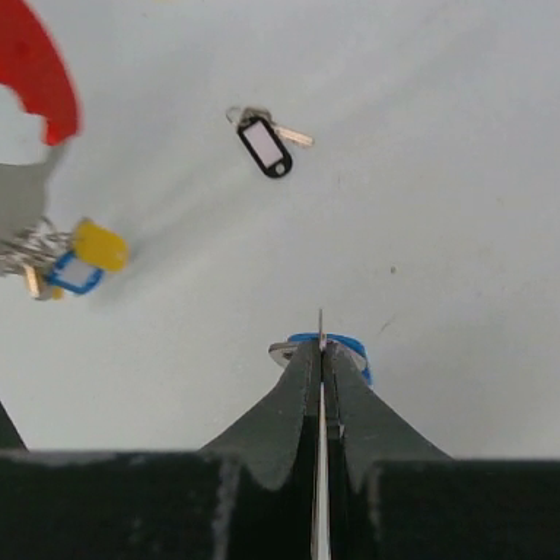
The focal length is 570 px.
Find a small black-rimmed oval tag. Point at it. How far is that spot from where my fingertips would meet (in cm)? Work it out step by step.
Where the fingertips would meet: at (322, 354), depth ≈ 14.9 cm
Small black-rimmed oval tag: at (267, 150), depth ≈ 38.3 cm
Ahead = object depth - fingertip depth = 38.3 - 14.9 = 23.4 cm
Right of the fingertips ≈ -3.9 cm
Down from the fingertips ≈ -11.0 cm
Straight-line distance = sqrt(ahead^2 + right^2 + down^2) = sqrt(23.4^2 + (-3.9)^2 + (-11.0)^2) = 26.1 cm
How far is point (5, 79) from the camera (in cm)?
20.0
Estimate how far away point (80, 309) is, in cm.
36.0
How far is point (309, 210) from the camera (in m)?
0.38
